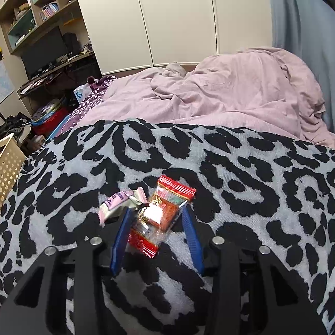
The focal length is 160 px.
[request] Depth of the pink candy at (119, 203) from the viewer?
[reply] 0.125 metres
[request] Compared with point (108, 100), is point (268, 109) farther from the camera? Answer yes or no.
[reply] no
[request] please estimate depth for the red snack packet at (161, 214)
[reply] 0.127 metres
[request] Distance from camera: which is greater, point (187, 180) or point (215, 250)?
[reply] point (187, 180)
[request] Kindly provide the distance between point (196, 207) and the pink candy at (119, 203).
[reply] 0.064 metres
